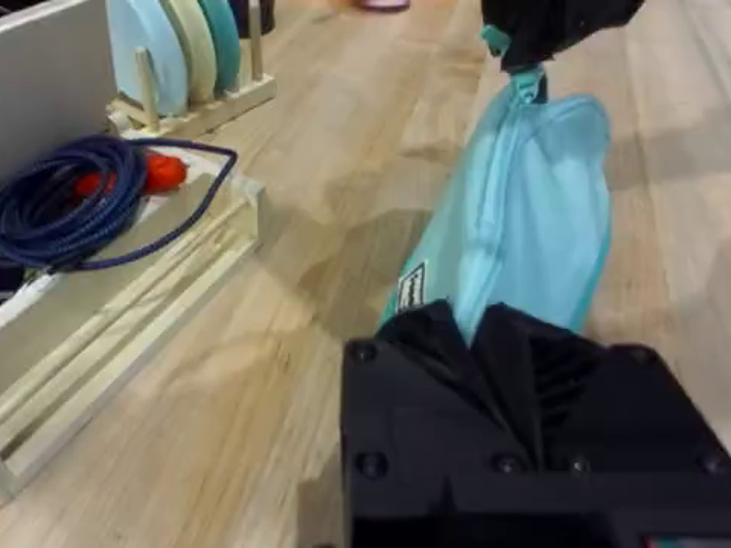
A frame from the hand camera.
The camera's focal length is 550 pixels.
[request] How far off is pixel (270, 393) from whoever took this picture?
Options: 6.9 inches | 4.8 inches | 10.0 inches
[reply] 10.0 inches
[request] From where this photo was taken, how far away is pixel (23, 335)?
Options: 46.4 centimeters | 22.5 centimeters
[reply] 22.5 centimeters
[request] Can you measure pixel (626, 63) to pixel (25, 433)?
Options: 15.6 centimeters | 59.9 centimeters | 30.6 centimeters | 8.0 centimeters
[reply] 59.9 centimeters
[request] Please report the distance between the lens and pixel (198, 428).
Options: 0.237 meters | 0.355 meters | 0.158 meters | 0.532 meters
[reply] 0.237 meters
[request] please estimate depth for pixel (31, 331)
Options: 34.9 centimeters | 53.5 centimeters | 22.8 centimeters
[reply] 22.8 centimeters
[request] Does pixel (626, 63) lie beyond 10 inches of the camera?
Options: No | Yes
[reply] Yes
